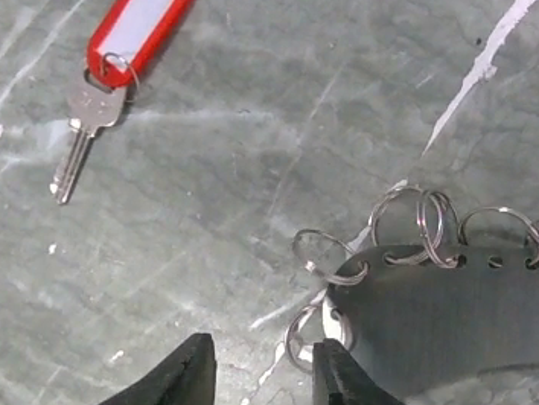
### Suppose a haze effect is added that grows stronger toward the bottom of the picture; which of the red tag @ [139, 12] or the silver key @ [86, 127] looks hazier?
the silver key

### If I widen the canvas only on the side opposite where the red tag @ [139, 12] lies relative to the gripper, do I extend the left or right edge?
right

